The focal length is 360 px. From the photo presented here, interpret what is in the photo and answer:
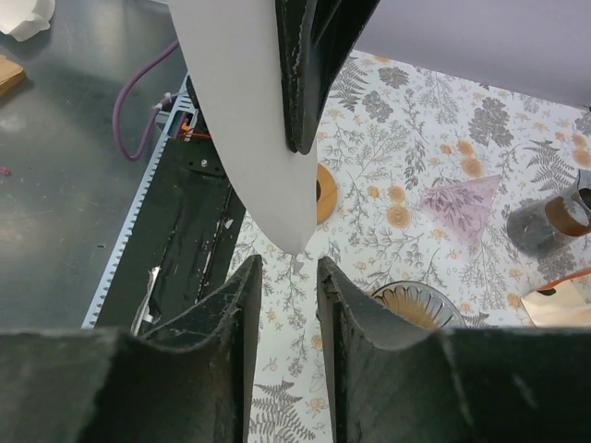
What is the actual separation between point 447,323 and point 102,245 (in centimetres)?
43.5

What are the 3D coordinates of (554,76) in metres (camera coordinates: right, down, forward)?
(0.550, -0.310, 0.755)

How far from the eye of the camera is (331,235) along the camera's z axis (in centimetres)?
54.0

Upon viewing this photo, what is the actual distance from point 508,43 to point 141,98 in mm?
703

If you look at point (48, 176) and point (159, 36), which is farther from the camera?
point (159, 36)

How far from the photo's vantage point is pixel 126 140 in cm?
55.8

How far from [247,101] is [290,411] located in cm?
42.6

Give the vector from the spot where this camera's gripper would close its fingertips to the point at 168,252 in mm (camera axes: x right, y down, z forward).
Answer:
(-169, 23, 345)

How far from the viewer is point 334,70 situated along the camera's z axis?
0.140 m

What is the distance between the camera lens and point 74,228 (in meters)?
0.490

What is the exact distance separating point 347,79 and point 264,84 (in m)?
0.624

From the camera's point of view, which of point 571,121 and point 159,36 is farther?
point 571,121

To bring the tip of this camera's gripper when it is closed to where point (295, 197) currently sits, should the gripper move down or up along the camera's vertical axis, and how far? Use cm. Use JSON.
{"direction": "up", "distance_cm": 2.7}

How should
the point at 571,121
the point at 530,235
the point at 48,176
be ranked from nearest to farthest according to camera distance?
the point at 48,176, the point at 530,235, the point at 571,121

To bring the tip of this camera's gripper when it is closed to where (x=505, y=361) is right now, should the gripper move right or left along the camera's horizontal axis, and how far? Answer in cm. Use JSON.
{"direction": "right", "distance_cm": 2.1}

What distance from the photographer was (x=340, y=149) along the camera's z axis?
1.996 ft

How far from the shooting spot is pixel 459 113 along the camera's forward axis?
0.680 metres

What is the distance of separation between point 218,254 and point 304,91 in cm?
41.3

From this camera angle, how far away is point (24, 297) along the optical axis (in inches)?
17.56

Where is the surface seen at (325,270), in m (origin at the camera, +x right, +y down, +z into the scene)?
(0.011, 0.017, 0.130)

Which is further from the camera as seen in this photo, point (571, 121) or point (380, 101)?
point (571, 121)

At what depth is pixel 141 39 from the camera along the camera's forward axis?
0.648 meters

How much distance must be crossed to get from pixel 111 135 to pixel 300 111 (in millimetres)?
530

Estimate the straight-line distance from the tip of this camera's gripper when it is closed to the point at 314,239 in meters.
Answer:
0.387

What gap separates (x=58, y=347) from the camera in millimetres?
33

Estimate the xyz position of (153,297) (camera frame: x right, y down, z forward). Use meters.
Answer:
(-0.181, 0.097, 0.465)

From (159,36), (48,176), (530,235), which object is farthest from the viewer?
(159,36)
